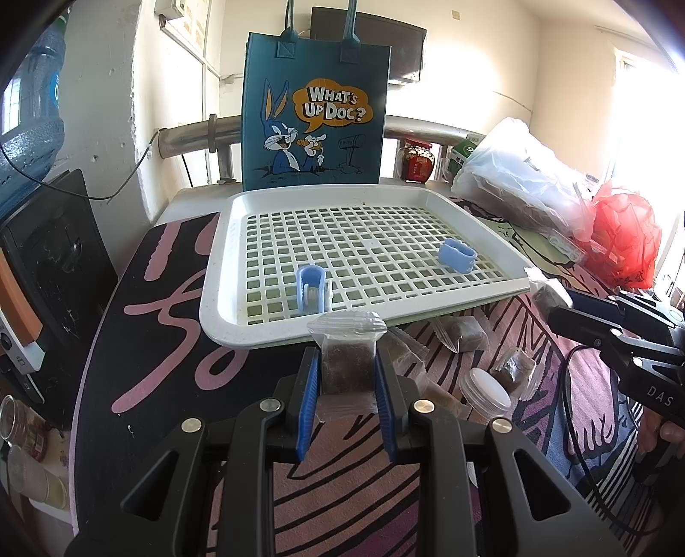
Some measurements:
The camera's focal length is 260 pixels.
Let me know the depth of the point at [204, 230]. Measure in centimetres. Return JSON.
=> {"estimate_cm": 29.9}
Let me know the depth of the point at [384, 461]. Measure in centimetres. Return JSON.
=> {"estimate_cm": 12.1}
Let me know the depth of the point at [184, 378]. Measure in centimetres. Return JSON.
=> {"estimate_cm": 14.7}
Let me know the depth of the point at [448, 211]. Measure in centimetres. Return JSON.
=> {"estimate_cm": 35.3}
